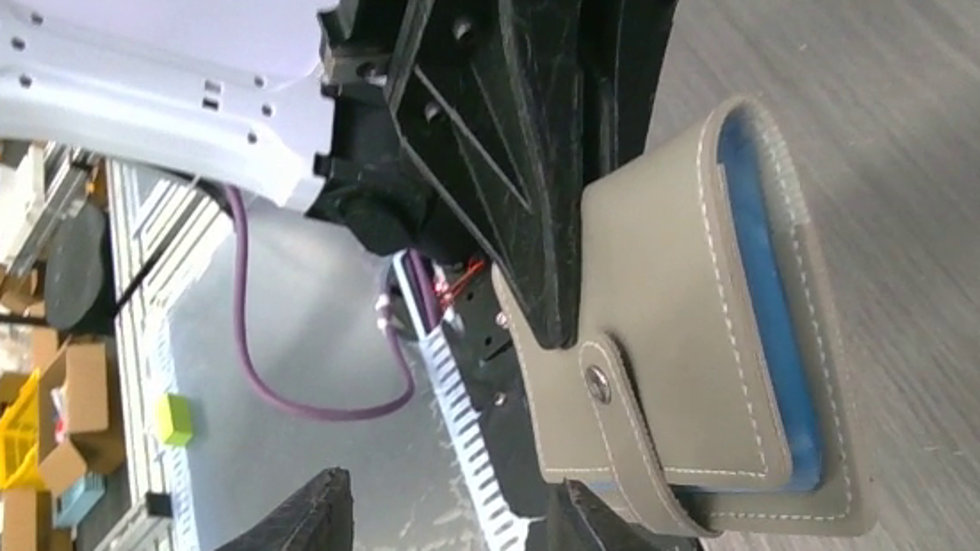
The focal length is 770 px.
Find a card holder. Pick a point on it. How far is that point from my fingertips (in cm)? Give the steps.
Where the fingertips would meet: pixel (449, 479), depth ≈ 14.9 cm
Card holder: pixel (690, 407), depth ≈ 15.2 cm
Ahead = object depth - fingertip depth = 15.2 - 14.9 = 0.3 cm
Right of the fingertips ≈ 4.7 cm
Down from the fingertips ≈ -1.4 cm
Straight-line distance = √(ahead² + right² + down²) = √(0.3² + 4.7² + (-1.4)²) = 4.9 cm
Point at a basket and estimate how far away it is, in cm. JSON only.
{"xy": [18, 473], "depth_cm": 287.9}
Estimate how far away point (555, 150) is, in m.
0.175
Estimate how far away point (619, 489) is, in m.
0.188
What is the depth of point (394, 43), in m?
0.204
